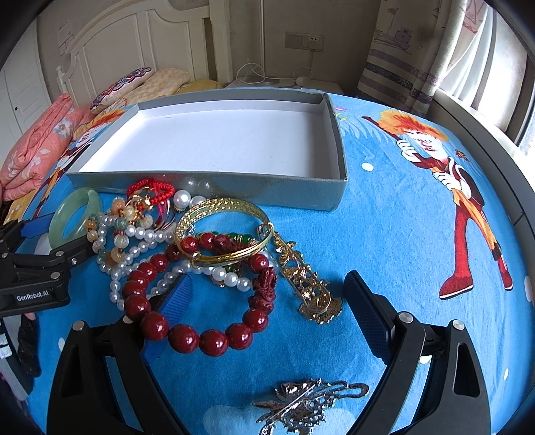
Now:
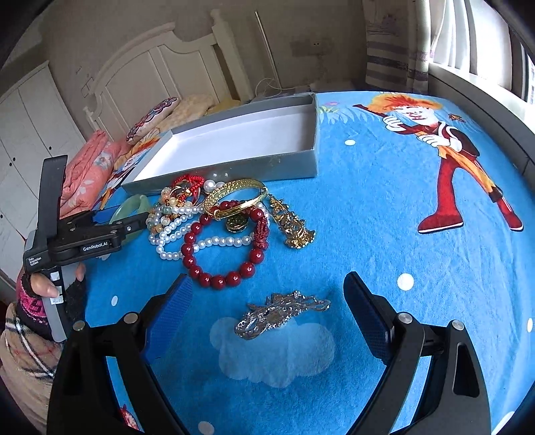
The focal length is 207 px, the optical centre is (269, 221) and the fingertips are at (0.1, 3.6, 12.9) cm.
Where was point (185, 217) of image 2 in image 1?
[145, 246]
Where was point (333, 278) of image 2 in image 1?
[359, 358]
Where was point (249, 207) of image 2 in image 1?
[250, 254]
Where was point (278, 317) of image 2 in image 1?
[301, 414]
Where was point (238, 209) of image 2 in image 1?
[234, 256]
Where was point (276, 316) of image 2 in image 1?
[299, 413]
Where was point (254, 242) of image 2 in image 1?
[254, 299]
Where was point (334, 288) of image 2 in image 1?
[359, 370]
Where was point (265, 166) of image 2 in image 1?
[267, 186]
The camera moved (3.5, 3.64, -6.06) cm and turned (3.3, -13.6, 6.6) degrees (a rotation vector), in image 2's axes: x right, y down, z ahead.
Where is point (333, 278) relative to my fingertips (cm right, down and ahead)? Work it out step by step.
Same point in image 1: (359, 358)
Lens distortion: too large to triangulate
Depth by eye ≈ 13.0 cm
Right of the camera ≈ 4.3 cm
Down from the camera ≈ 3.8 cm
From the fingertips = (right, down, depth) - fingertips = (4.3, 3.8, 13.0) - (0.1, 3.6, 12.9) = (4.2, 0.2, 0.1) cm
Between the fingers? maybe
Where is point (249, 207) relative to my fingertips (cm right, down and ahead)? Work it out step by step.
Same point in image 1: (250, 254)
Lens distortion: small
With the camera's turn undone = (250, 254) rotated by (-3.3, 13.6, -6.6) degrees = (304, 266)
Parallax in y = 266 - 207 = 59 px
Pixels from centre = 266 - 221 = 45 px
Depth = (focal length × move down - pixels from centre × move ahead) / parallax = (207 × 3.64 - 45 × (-6.06)) / 59 = (753.48 - (-272.7)) / 59 = 1026.18 / 59 = 17.4 cm
Right of the camera = (x - centre x) × depth / focal length = (249 - 269) × 17.4 / 207 = -1.7 cm
Down from the camera = (y - centre y) × depth / focal length = (207 - 221) × 17.4 / 207 = -1.2 cm
From the fingertips = (right, down, depth) - fingertips = (-1.7, -1.2, 17.4) - (0.1, 3.6, 12.9) = (-1.8, -4.8, 4.5) cm
Between the fingers? no
